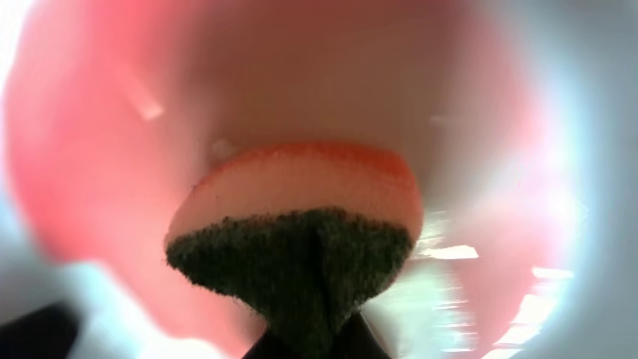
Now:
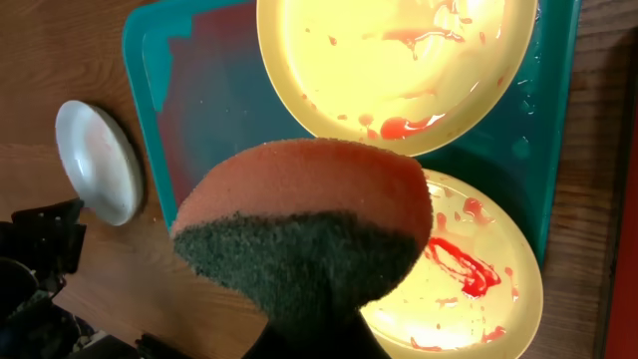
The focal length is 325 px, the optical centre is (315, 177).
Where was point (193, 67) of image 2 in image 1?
out of view
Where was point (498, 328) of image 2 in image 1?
out of view
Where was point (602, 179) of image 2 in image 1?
out of view
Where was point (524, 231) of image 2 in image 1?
out of view
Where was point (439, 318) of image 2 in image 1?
out of view
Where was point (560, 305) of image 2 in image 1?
out of view
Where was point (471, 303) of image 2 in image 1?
out of view
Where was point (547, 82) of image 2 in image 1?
out of view
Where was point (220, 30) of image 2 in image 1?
out of view
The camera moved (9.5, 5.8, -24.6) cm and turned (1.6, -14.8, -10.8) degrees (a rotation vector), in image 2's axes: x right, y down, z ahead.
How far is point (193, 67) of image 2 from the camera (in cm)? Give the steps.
Match in image 1: out of view, so can't triangulate
Estimated depth ~ 33.7 cm
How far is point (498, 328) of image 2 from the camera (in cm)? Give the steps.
Match in image 1: out of view, so can't triangulate
Estimated depth ~ 25.2 cm
